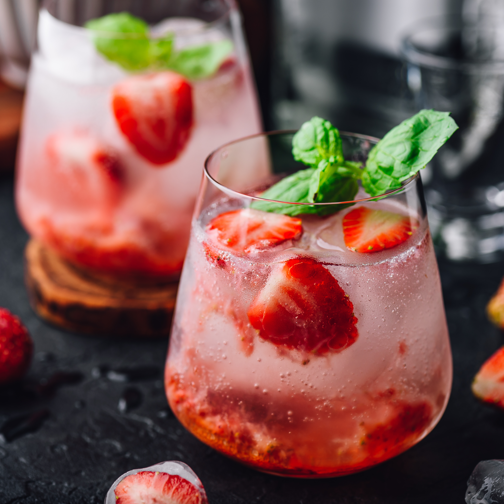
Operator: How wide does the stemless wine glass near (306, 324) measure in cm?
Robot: 9.1 cm.
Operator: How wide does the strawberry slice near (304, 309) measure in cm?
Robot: 3.3 cm.
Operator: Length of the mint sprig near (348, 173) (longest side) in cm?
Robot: 7.2 cm.
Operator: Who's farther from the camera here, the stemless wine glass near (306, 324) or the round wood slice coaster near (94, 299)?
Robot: The round wood slice coaster.
